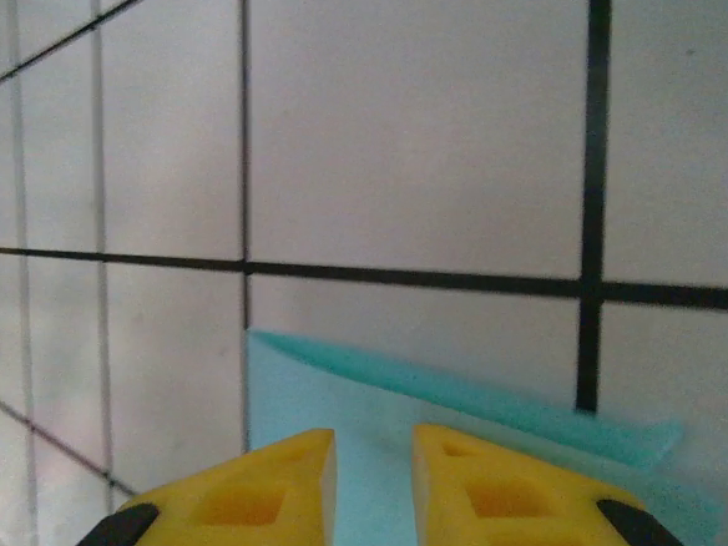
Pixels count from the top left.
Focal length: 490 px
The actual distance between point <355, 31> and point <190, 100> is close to 0.07 m.
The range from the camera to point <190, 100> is 0.17 m.
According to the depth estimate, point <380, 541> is 0.12 m from the camera.
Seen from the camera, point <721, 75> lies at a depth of 0.08 m.
